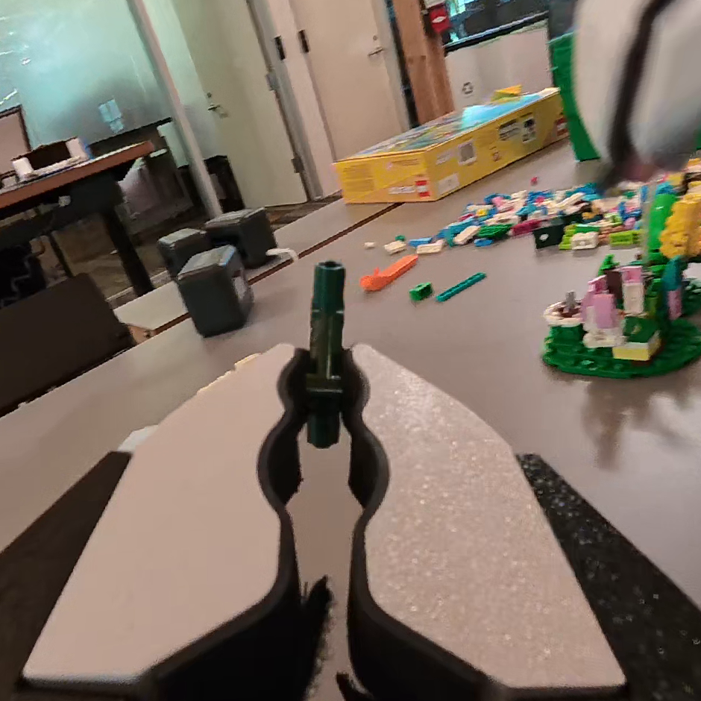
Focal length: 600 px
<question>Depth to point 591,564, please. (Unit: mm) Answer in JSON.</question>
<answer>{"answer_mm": 76}</answer>
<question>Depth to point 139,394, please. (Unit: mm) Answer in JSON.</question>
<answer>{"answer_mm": 464}</answer>
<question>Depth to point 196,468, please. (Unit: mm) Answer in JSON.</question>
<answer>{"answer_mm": 89}</answer>
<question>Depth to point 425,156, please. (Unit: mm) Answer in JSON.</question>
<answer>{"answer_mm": 732}</answer>
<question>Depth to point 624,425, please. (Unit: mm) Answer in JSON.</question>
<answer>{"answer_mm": 273}</answer>
